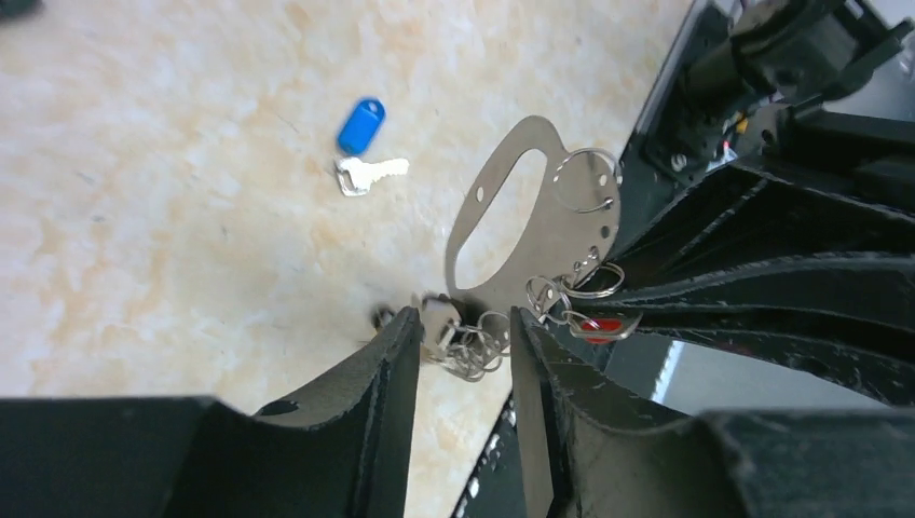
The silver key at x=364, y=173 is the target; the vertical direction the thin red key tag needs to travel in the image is up.
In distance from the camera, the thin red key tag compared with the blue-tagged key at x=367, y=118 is closer.
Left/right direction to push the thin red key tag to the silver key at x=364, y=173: left.
